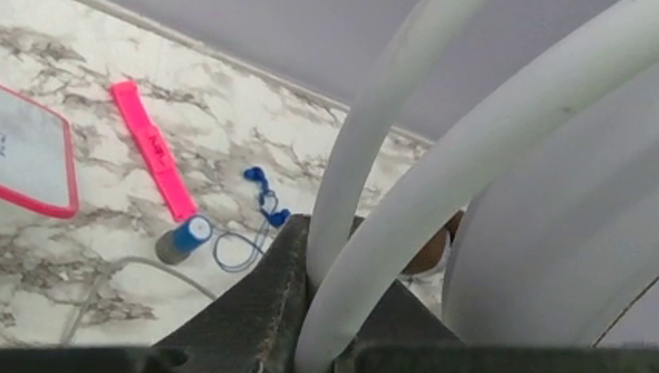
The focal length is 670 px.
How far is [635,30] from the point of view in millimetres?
63

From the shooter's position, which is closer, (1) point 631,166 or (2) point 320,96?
(1) point 631,166

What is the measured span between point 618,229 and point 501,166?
0.078ft

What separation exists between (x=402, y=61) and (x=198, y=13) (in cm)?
72.2

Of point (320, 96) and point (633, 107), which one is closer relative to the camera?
point (633, 107)

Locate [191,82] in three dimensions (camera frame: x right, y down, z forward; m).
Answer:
(-0.160, -0.121, 0.781)

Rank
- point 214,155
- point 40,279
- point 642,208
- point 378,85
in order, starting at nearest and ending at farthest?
point 642,208
point 378,85
point 40,279
point 214,155

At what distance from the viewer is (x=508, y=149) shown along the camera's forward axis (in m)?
0.071

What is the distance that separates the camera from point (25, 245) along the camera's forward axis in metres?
0.600

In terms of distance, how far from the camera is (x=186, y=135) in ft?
2.453

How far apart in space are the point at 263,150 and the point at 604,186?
731 millimetres

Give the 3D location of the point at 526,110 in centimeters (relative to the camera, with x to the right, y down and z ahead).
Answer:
(2.1, -0.8, 6.9)

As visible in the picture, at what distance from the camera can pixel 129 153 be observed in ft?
2.283

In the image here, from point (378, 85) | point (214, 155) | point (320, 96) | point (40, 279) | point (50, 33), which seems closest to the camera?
point (378, 85)

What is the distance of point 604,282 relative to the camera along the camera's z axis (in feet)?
0.284

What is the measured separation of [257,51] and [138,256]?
312 mm

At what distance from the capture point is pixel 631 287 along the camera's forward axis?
0.275ft

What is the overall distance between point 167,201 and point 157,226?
1.15 inches

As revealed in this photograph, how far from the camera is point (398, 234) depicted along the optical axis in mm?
79

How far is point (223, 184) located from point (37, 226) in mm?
203

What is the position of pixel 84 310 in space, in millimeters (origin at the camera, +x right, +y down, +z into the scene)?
(-216, 108, 608)

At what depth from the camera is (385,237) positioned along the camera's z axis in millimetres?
81

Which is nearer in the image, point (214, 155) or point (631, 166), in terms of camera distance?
point (631, 166)
